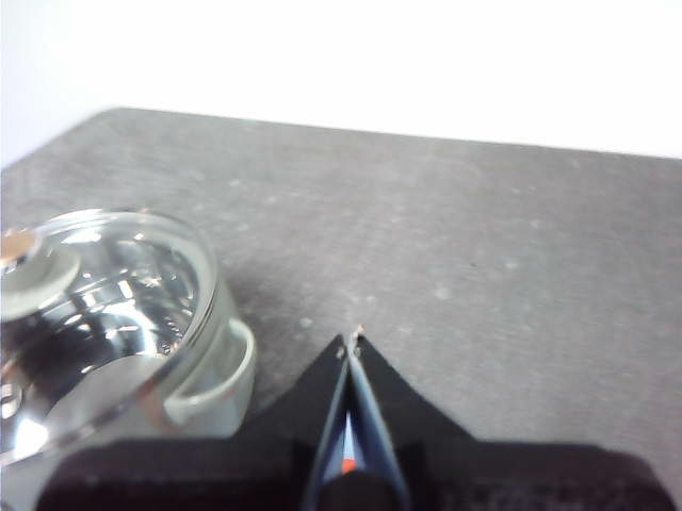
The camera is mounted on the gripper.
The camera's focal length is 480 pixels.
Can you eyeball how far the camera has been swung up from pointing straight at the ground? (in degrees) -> 50
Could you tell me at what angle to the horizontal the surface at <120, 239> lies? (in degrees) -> 71
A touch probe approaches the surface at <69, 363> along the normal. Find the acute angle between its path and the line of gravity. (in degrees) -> 70
